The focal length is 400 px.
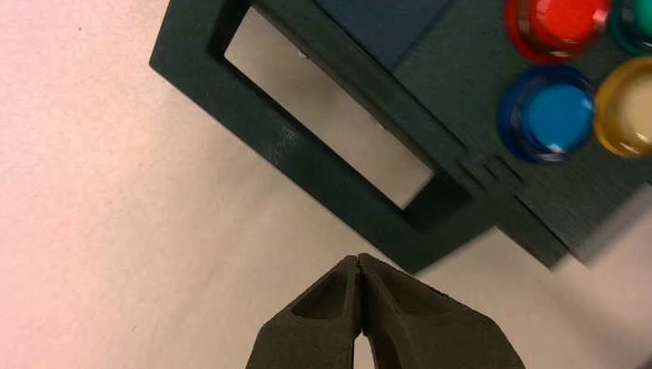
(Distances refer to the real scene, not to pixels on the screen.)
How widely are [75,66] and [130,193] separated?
2.74 inches

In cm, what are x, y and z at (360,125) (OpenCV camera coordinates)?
(1.9, -3.2, 22.0)

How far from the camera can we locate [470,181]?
0.14m

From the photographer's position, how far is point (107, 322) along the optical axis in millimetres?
242

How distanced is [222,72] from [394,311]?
87 mm

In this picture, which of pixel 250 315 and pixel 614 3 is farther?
pixel 250 315

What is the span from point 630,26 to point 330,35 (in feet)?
0.30

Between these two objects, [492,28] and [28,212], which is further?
[28,212]

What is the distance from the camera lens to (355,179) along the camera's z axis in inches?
5.41

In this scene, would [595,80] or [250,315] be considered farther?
[250,315]

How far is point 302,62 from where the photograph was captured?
8.29 inches

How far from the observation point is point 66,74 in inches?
8.10

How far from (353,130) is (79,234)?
16.7 centimetres

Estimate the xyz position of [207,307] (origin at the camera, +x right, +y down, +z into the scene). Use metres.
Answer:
(-0.073, 0.076, 0.244)

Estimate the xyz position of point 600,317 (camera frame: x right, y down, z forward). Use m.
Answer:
(0.188, 0.091, 0.263)

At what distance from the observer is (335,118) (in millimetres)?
219

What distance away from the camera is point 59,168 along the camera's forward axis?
0.714ft

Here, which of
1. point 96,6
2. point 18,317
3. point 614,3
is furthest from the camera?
point 18,317

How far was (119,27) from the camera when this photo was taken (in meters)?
0.20

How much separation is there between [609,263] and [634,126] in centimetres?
16.9

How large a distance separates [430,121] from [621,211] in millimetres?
82

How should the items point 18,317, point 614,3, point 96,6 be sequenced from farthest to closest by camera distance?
1. point 18,317
2. point 96,6
3. point 614,3

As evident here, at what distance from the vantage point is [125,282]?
236mm
